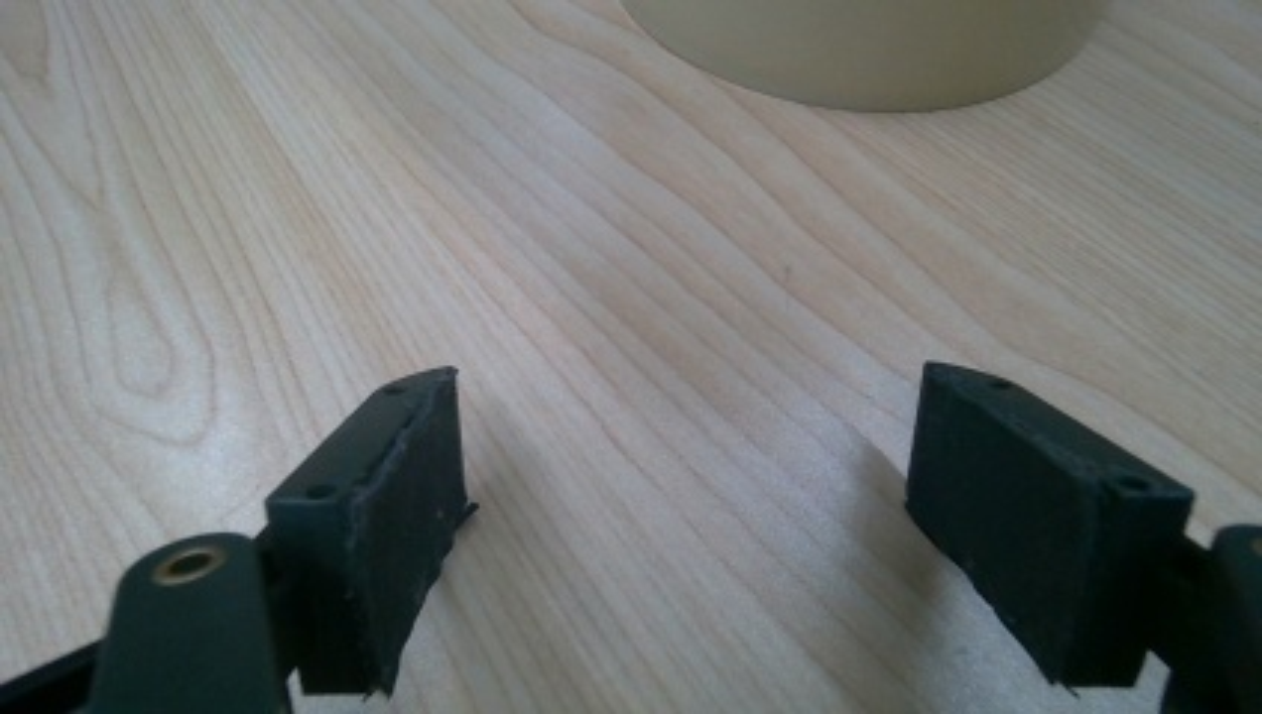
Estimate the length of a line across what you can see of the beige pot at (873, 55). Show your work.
True span ≈ 9.4 cm
Edges: (680, 55), (1072, 55)
Span in the image = 1072 - 680 = 392 px
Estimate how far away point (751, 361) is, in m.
0.116
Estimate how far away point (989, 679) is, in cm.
9.0
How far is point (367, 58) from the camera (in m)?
0.161
